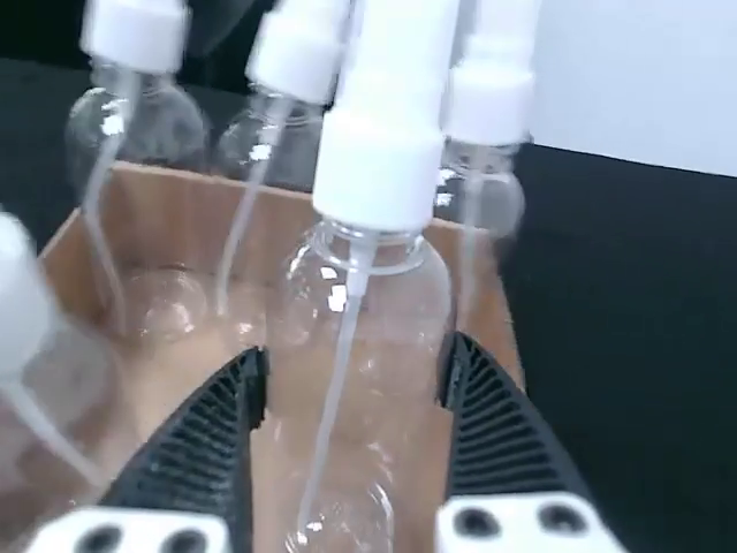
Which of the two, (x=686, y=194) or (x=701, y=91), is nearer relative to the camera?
(x=686, y=194)

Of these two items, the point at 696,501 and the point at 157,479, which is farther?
the point at 696,501

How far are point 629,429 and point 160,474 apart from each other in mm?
206

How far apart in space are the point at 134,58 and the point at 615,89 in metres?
0.786

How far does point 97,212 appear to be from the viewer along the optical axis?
0.168m

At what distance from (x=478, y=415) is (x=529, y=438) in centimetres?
1.1

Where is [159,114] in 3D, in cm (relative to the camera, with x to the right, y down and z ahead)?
(-5.9, -4.5, 15.3)

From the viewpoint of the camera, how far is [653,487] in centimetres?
20.7

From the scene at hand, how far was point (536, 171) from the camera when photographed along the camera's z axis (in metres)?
0.368

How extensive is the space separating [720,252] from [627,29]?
0.521m

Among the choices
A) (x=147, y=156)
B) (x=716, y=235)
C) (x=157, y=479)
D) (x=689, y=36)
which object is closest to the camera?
(x=157, y=479)

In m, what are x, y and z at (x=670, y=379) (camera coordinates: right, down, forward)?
(0.147, 0.053, 0.250)

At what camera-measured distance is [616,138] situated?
0.781 m

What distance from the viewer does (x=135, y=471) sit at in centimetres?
8.6

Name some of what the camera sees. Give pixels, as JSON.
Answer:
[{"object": "spray-topped bottle", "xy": [369, 289]}]

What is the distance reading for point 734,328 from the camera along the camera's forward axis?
11.22 inches

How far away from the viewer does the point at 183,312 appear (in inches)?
8.45

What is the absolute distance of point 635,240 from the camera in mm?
330
